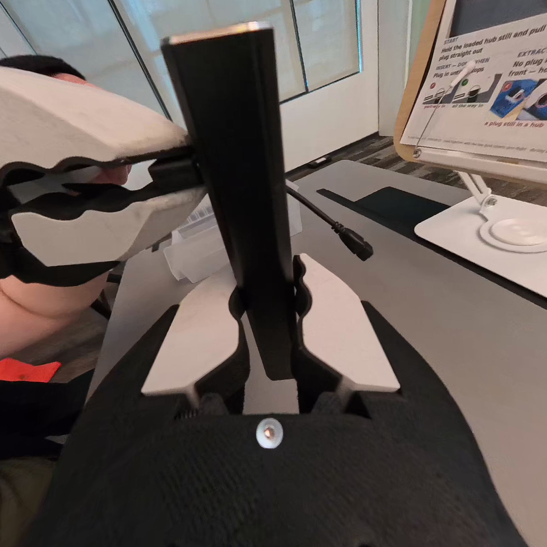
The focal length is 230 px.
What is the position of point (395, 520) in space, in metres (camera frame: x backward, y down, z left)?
(-0.039, 0.042, -0.021)

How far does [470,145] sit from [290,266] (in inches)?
12.21

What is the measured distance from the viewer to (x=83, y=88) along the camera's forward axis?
2.58 inches

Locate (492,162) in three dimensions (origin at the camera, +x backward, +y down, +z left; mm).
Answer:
(-237, -114, -226)

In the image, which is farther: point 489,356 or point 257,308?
point 489,356

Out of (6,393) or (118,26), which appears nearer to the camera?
(6,393)

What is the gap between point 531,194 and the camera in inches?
56.23

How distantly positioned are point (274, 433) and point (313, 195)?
25.14 inches

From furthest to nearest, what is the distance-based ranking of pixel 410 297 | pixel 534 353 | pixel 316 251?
pixel 316 251, pixel 410 297, pixel 534 353

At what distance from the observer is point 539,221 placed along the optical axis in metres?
0.327

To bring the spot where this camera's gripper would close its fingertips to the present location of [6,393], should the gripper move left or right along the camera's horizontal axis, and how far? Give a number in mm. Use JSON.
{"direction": "left", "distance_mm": 587}

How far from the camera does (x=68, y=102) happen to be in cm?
6.4

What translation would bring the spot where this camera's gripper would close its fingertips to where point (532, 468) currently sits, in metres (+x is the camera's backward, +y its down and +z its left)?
(-0.029, 0.155, -0.197)

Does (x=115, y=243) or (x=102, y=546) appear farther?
(x=115, y=243)

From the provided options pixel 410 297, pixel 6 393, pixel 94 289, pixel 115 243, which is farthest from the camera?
pixel 6 393

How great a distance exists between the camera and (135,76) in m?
2.092

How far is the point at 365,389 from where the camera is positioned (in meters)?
0.062

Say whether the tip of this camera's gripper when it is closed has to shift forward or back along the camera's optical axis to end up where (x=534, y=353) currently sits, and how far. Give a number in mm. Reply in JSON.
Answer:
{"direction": "forward", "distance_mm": 81}

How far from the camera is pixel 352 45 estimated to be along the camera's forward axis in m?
2.566

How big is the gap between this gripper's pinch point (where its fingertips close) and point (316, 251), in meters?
0.316

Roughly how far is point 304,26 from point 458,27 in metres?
3.060

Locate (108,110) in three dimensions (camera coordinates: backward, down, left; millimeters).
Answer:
(-66, -47, 48)

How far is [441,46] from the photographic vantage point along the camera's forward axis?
277 millimetres

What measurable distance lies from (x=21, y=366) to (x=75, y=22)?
102.30 inches

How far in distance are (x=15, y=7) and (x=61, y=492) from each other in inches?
125.31

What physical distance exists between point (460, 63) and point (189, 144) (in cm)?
36.6

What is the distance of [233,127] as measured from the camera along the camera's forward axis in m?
0.054
